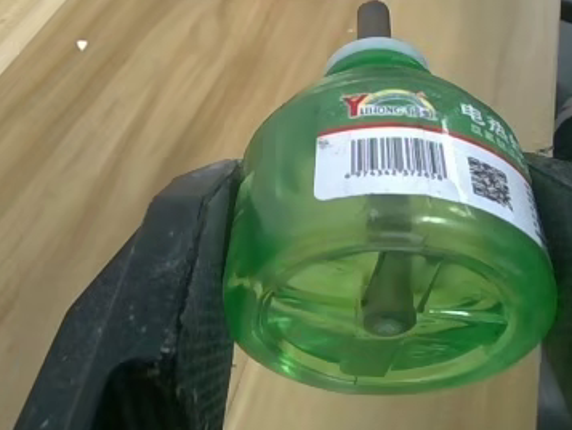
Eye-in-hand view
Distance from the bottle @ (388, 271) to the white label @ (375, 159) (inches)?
0.5 inches or so.

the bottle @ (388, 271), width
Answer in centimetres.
4.6 centimetres, roughly.

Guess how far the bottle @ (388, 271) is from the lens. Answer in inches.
That's 2.9 inches.

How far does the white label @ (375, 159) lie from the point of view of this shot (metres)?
Roughly 0.075 metres from the viewpoint.

